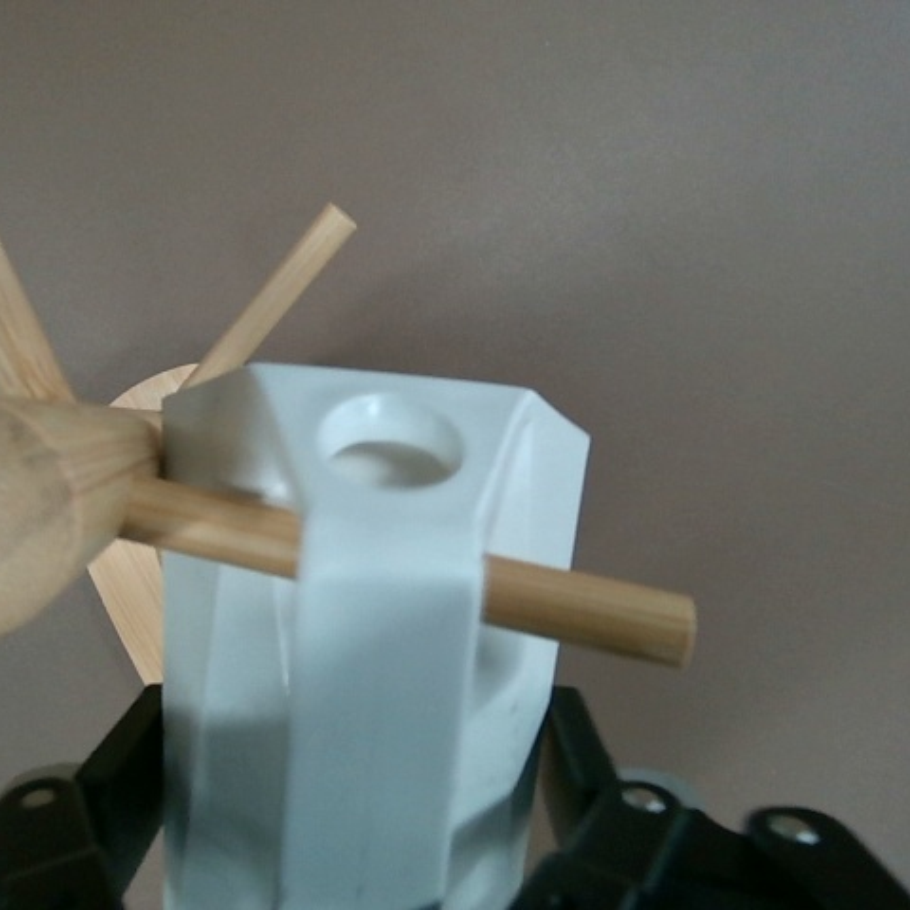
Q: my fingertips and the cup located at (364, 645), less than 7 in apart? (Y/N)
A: Y.
